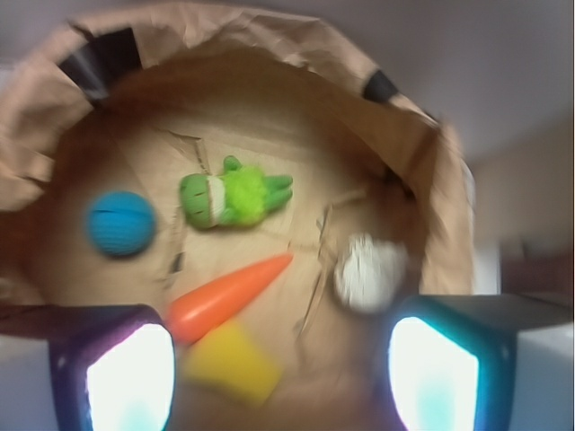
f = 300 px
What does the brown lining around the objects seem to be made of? Crumpled brown paper
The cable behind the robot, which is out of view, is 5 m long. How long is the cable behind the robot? The cable behind the robot is 5 m long.
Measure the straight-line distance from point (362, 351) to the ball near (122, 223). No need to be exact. 19 centimetres.
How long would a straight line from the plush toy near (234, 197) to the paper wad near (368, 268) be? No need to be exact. 10 centimetres.
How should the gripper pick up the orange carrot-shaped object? Grip it across its thicker part, with the fingers on either side of its long axis.
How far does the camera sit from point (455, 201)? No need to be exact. 14 centimetres.
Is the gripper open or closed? The gripper is open, with a wide gap between its two fingers.
